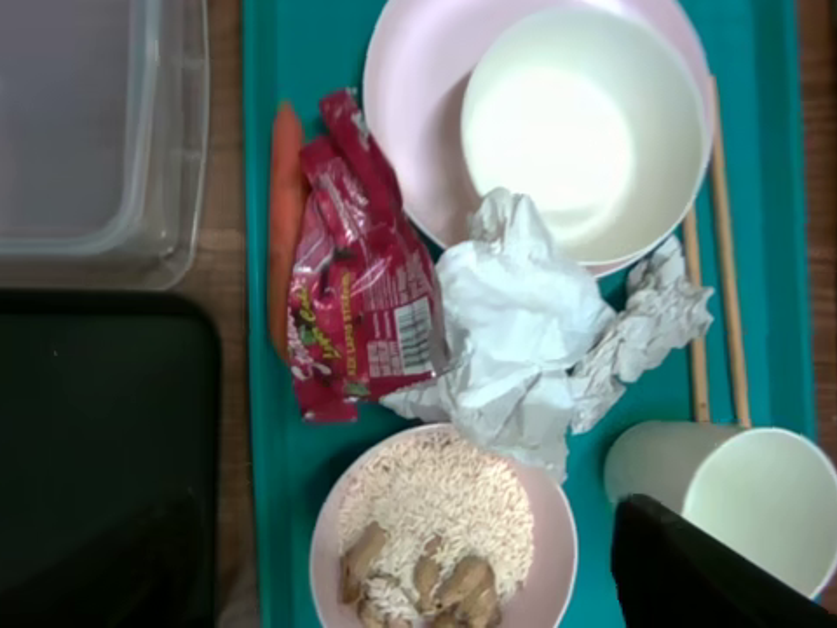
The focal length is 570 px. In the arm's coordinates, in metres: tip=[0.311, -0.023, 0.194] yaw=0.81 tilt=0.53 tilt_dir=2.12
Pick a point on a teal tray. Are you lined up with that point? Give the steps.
Teal tray: at (307, 35)
Spot straight below the gripper: (357, 416)
Offset right in the image ≈ -0.026 m
Offset up in the image ≈ 0.187 m
Image right, in the arm's axes = (cos(yaw), sin(yaw)) = (cos(0.81), sin(0.81)) = (0.689, 0.724)
Image up, in the arm's axes = (-sin(yaw), cos(yaw)) = (-0.724, 0.689)
Move = offset right * image right + offset up * image up = -0.026 * (0.689, 0.724) + 0.187 * (-0.724, 0.689) = (-0.153, 0.110) m
Goal = tip + move = (0.311, -0.023) + (-0.153, 0.110) = (0.158, 0.087) m
Length of the move = sqrt((-0.153)^2 + 0.110^2) = 0.188 m
Lined up (within 0.02 m)? 0.188 >= 0.02, so no
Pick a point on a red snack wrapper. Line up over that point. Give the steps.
Red snack wrapper: at (365, 334)
Spot straight below the gripper: (357, 416)
Offset right in the image ≈ 0.004 m
Offset up in the image ≈ 0.034 m
Image right, in the arm's axes = (cos(yaw), sin(yaw)) = (cos(0.81), sin(0.81)) = (0.689, 0.724)
Image up, in the arm's axes = (-sin(yaw), cos(yaw)) = (-0.724, 0.689)
Move = offset right * image right + offset up * image up = 0.004 * (0.689, 0.724) + 0.034 * (-0.724, 0.689) = (-0.022, 0.026) m
Goal = tip + move = (0.311, -0.023) + (-0.022, 0.026) = (0.289, 0.003) m
Length of the move = sqrt((-0.022)^2 + 0.026^2) = 0.034 m
Already lined up (within 0.02 m)? 0.034 >= 0.02, so no
